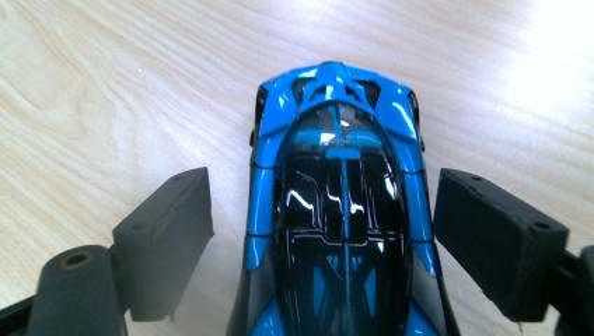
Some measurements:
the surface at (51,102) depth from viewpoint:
157 mm
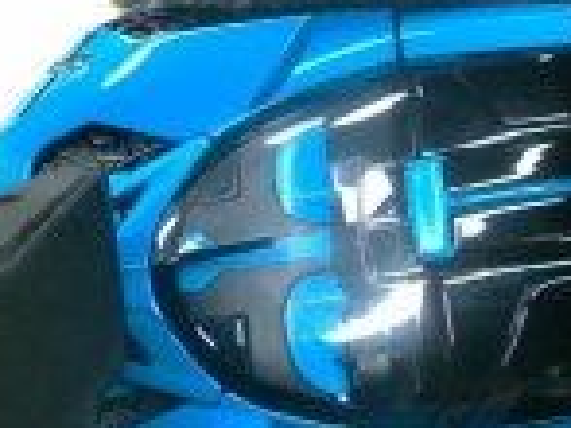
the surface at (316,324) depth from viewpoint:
98 mm
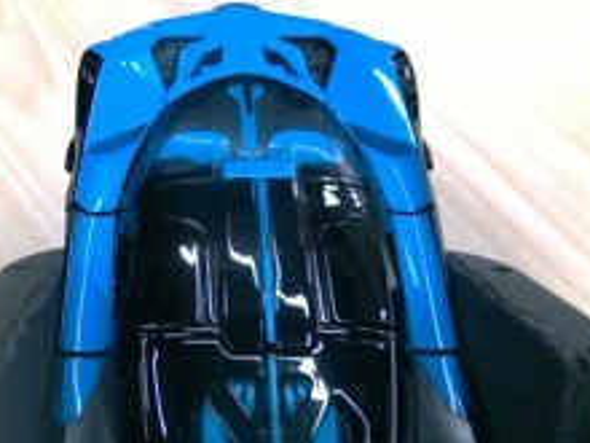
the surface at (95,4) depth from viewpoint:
265 mm
